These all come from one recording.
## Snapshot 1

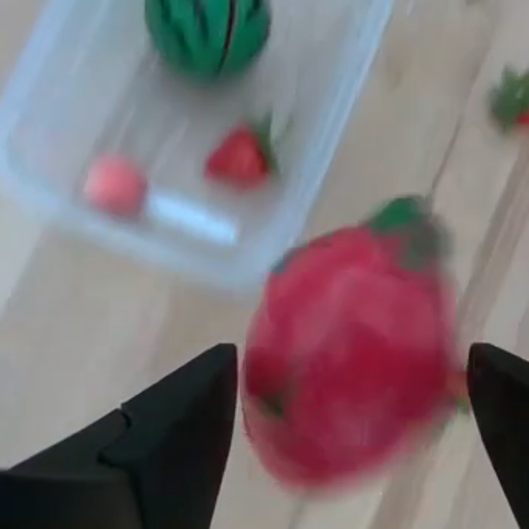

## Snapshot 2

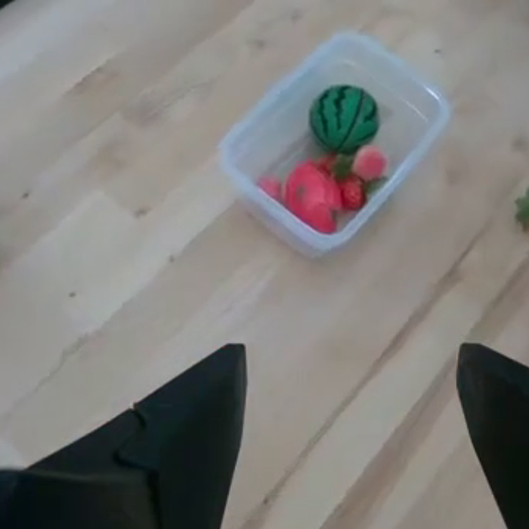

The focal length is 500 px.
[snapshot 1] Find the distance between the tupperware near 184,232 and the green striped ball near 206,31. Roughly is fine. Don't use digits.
Ten centimetres.
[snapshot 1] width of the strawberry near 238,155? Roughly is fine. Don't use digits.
Four centimetres.
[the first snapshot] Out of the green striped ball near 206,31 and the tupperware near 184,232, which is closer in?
The green striped ball.
